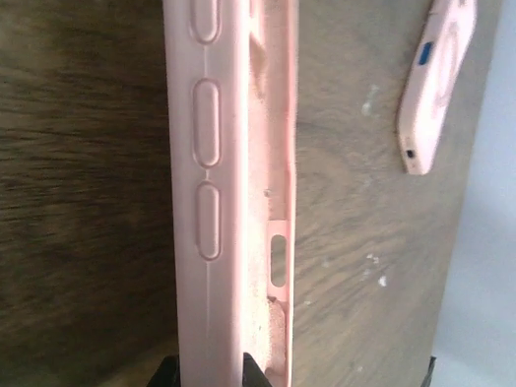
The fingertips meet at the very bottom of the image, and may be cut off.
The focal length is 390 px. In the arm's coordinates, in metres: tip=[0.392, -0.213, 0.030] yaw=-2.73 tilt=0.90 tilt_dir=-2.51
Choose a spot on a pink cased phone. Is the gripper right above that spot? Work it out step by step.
Pink cased phone: pixel (449, 29)
Going straight down, the gripper lands at: (153, 351)
Offset right in the picture: about 0.267 m
Offset up in the picture: about 0.126 m
Picture right, in the arm's axes = (cos(yaw), sin(yaw)) = (cos(-2.73), sin(-2.73)) = (-0.916, -0.400)
Picture up, in the arm's axes = (-sin(yaw), cos(yaw)) = (0.400, -0.916)
Move = offset right * picture right + offset up * picture up = 0.267 * (-0.916, -0.400) + 0.126 * (0.400, -0.916) = (-0.194, -0.222) m
Goal = tip + move = (0.392, -0.213) + (-0.194, -0.222) = (0.198, -0.435) m
Length of the move = sqrt((-0.194)^2 + (-0.222)^2) = 0.295 m
Lined up (within 0.02 m)? 0.295 >= 0.02, so no
